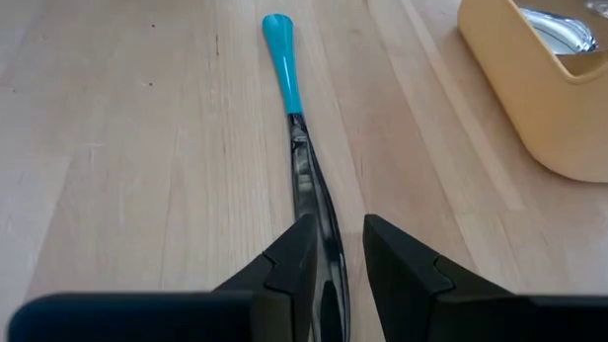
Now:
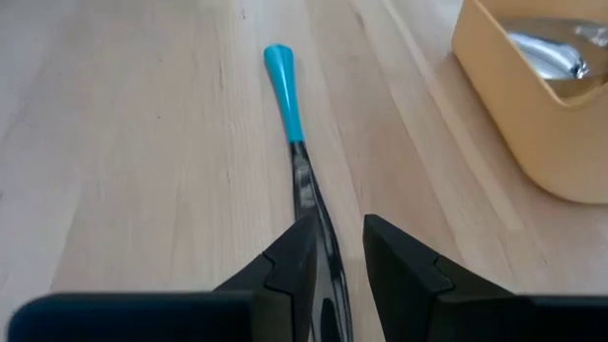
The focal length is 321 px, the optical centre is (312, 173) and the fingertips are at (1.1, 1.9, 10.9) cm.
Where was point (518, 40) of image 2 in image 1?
[527, 15]
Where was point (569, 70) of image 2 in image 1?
[577, 46]
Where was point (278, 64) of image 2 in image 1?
[277, 34]
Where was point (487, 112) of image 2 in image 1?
[491, 88]
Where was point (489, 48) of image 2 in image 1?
[497, 22]
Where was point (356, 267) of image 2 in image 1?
[355, 241]
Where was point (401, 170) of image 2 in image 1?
[402, 147]
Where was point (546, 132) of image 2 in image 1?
[552, 108]
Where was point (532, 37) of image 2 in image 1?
[541, 12]
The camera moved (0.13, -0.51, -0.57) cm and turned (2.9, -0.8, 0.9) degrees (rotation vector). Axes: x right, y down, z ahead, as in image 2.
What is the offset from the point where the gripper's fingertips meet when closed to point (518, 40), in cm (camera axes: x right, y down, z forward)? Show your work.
Match in image 1: (527, 15)
Lens distortion: small
With the camera's turn undone = (527, 15) rotated by (-2.9, 0.8, -0.9) degrees = (526, 30)
Disparity in y = 30 - 40 = -10 px
Pixels from centre = 30 - 173 = -143 px
Depth = (focal length × move down - pixels from centre × move ahead) / disparity = (321 × (-0.51) - (-143) × (-0.57)) / (-10) = (-163.71 - 81.51) / (-10) = -245.22 / (-10) = 24.5 cm
Right of the camera ≈ 15.9 cm
Down from the camera ≈ -10.4 cm
Offset = (right, down, depth) - fingertips = (15.9, -10.4, 24.5) - (1.1, 1.9, 10.9) = (14.8, -12.3, 13.6) cm
Between the fingers? no
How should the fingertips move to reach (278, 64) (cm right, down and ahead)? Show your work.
Match in image 1: (277, 34)
Lens distortion: small
With the camera's turn undone = (277, 34) rotated by (-2.9, 0.8, -0.9) degrees = (280, 54)
Disparity in y = 54 - 64 = -10 px
Pixels from centre = 54 - 173 = -119 px
Depth = (focal length × move down - pixels from centre × move ahead) / disparity = (321 × (-0.51) - (-119) × (-0.57)) / (-10) = (-163.71 - 67.83) / (-10) = -231.54 / (-10) = 23.2 cm
Right of the camera = (x - centre x) × depth / focal length = (278 - 312) × 23.2 / 321 = -2.5 cm
Down from the camera = (y - centre y) × depth / focal length = (64 - 173) × 23.2 / 321 = -7.9 cm
Offset = (right, down, depth) - fingertips = (-2.5, -7.9, 23.2) - (1.1, 1.9, 10.9) = (-3.6, -9.8, 12.3) cm
Between the fingers? no
